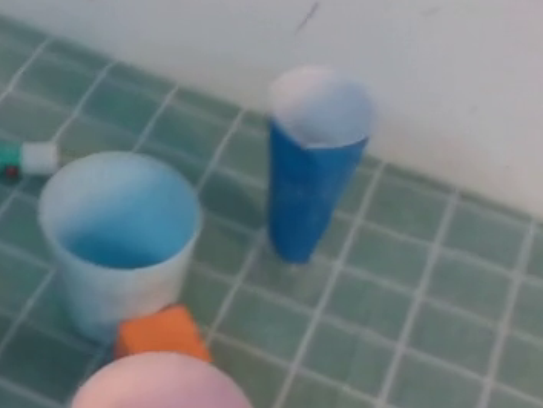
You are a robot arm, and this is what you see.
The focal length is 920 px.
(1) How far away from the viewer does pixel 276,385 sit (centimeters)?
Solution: about 46.9 cm
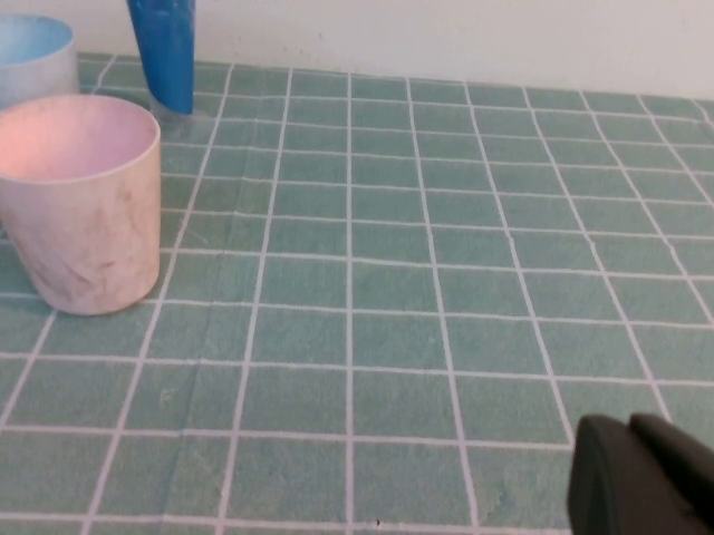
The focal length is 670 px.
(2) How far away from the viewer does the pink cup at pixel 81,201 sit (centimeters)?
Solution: about 25.9 cm
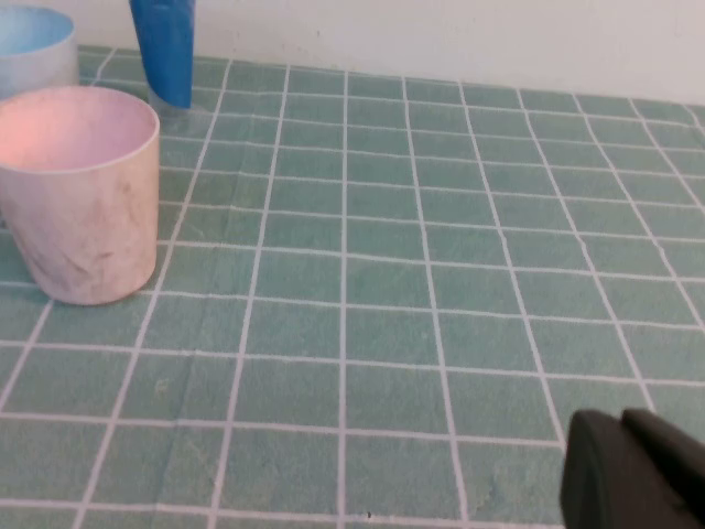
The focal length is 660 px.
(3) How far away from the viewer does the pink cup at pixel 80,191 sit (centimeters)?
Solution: about 25.8 cm
